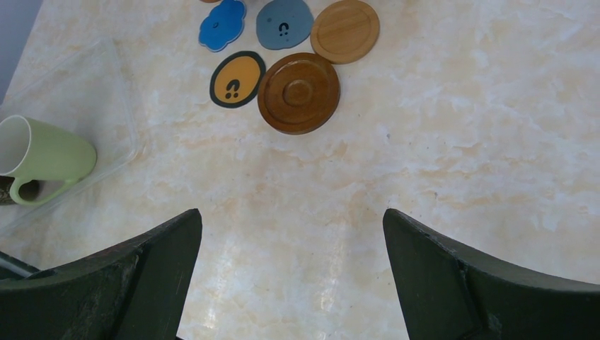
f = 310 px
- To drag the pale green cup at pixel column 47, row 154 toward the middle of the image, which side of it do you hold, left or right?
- right
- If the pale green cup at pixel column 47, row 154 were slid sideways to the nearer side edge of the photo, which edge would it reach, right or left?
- left
